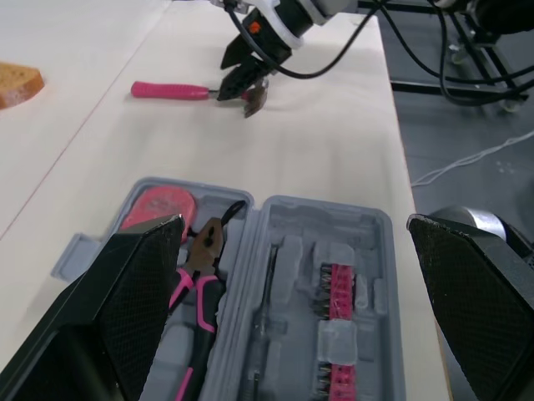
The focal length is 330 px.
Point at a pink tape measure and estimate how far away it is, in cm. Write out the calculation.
Pixel: (156, 202)
Opposite edges: (134, 204), (194, 217)
Size in pixels = √((194 − 134)² + (217 − 204)²) = 61 px
Actual size ≈ 5.8 cm
Distance = focal length × actual size ÷ size in pixels = 330 × 5.8 ÷ 61 = 31.4 cm
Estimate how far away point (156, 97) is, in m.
0.43
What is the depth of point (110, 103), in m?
0.43
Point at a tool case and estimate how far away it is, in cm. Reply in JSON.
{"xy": [282, 350], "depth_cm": 23.9}
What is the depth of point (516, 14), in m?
0.33
